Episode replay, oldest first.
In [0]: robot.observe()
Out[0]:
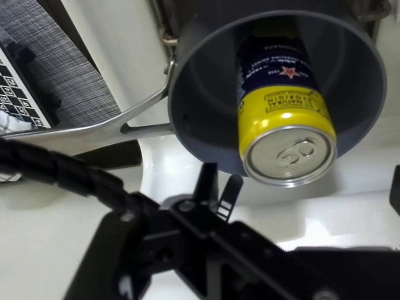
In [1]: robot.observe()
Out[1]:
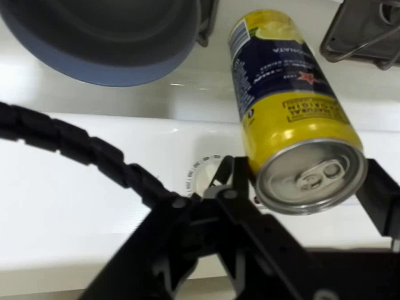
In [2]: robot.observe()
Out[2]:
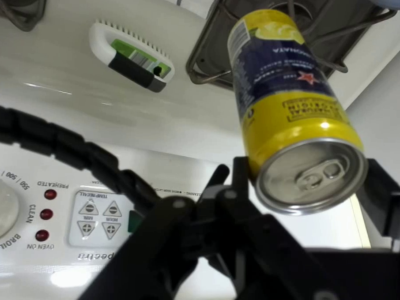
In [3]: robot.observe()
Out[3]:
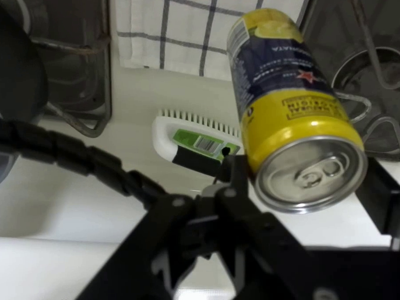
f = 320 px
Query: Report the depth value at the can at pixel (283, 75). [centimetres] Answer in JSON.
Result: {"estimate_cm": 15.8}
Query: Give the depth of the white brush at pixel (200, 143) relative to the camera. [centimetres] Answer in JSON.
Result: {"estimate_cm": 35.6}
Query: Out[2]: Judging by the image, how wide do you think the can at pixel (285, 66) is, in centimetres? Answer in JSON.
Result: {"estimate_cm": 4.8}
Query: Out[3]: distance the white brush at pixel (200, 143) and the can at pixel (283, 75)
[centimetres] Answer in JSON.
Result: {"estimate_cm": 21.2}
